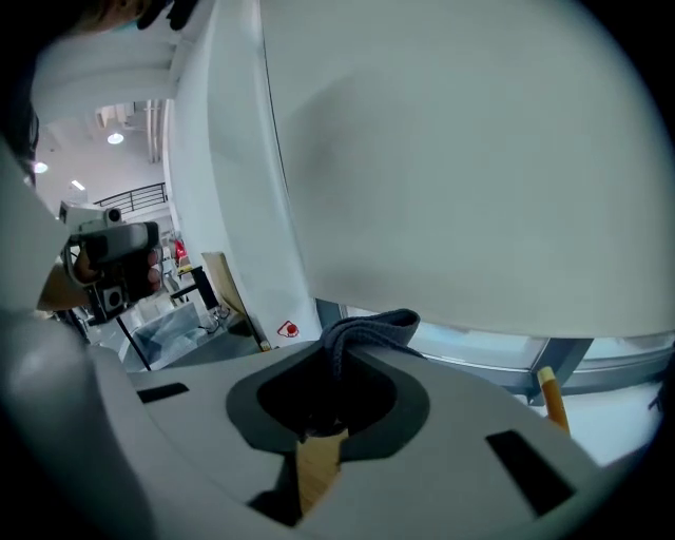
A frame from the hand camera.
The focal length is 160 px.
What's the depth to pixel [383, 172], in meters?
around 0.305 m

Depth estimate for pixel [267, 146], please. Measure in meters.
around 0.447 m

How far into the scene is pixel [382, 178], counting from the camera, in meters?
around 0.311 m

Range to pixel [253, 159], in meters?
around 0.423 m

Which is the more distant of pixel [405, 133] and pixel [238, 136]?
pixel [238, 136]

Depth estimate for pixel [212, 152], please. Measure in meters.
around 0.321 m

